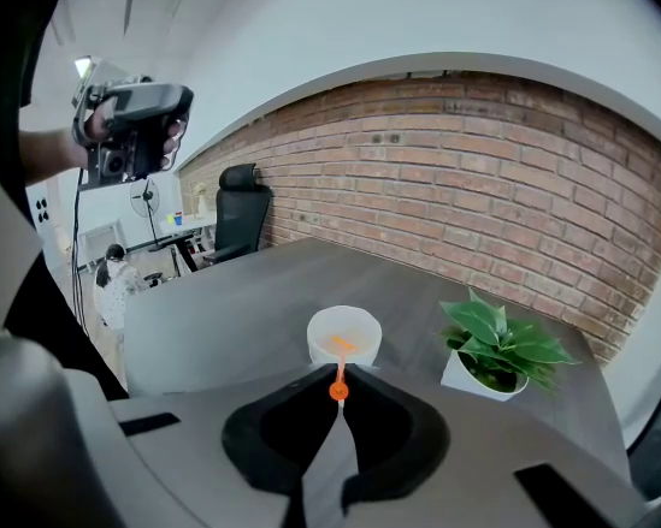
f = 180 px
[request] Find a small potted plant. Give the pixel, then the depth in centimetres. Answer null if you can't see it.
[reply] 499,348, 14.5 centimeters
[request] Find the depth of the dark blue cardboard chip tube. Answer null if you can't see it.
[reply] null
